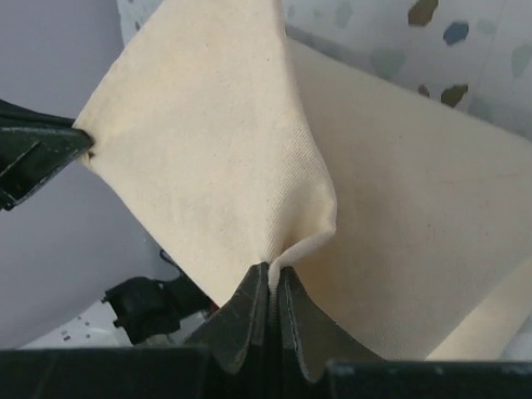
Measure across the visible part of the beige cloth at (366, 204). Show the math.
True size ≈ 27.0 cm
Edge pixels: (123, 53), (531, 307)
Size in pixels = √((531 − 123)² + (307 − 53)²) = 481 px
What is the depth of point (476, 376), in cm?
3.3
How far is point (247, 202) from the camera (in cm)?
16.1
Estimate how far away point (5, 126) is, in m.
0.29
